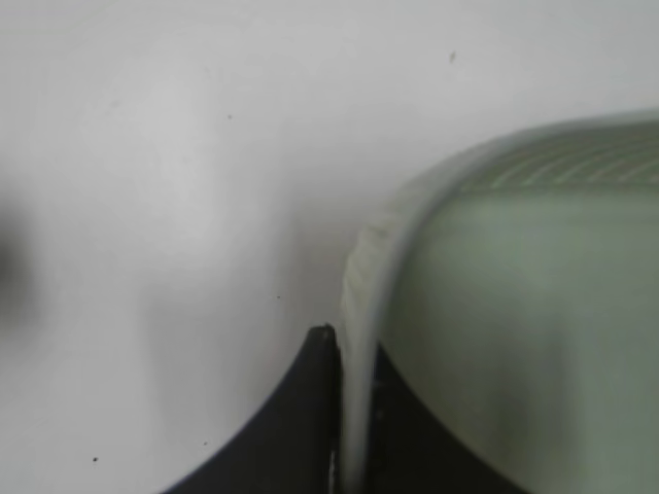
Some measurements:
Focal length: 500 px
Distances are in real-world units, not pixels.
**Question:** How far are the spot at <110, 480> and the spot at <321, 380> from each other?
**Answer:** about 147 mm

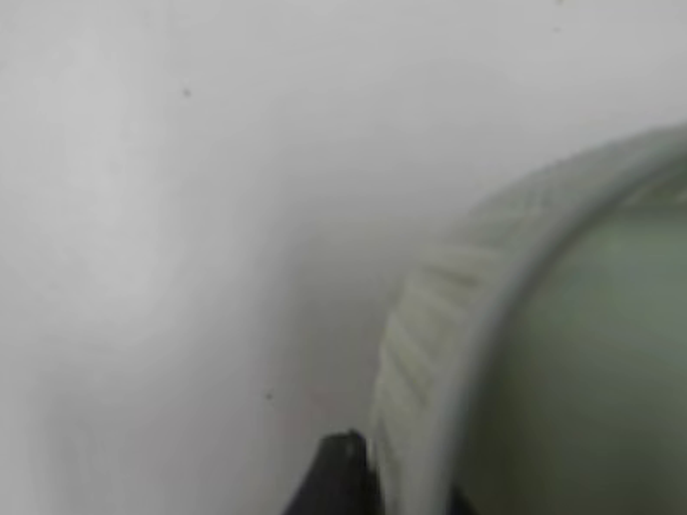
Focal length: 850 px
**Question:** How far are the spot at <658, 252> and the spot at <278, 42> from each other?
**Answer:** about 92 mm

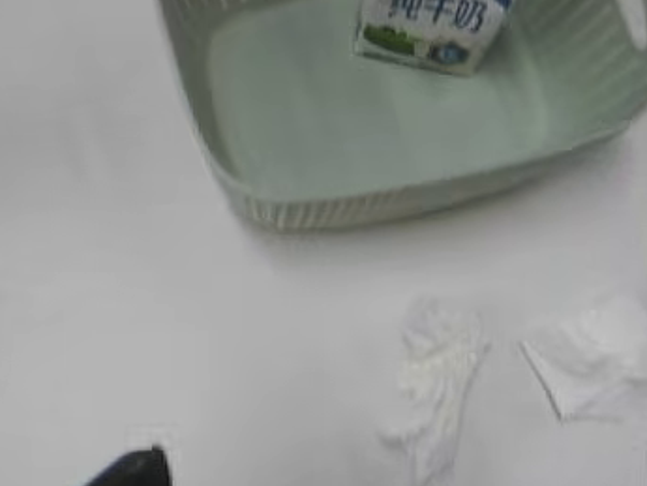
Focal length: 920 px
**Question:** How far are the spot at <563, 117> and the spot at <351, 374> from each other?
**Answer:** about 171 mm

